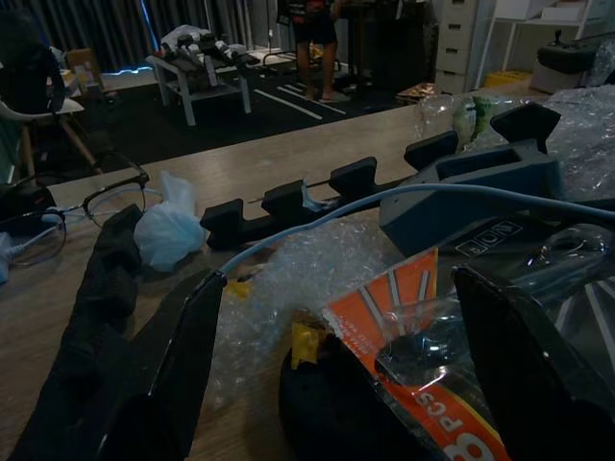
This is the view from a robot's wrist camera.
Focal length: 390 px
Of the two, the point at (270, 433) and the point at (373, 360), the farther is the point at (270, 433).
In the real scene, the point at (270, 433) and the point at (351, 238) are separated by 0.126 m, point to point.
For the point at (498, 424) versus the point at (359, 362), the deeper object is the point at (359, 362).
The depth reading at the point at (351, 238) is 0.258 m.
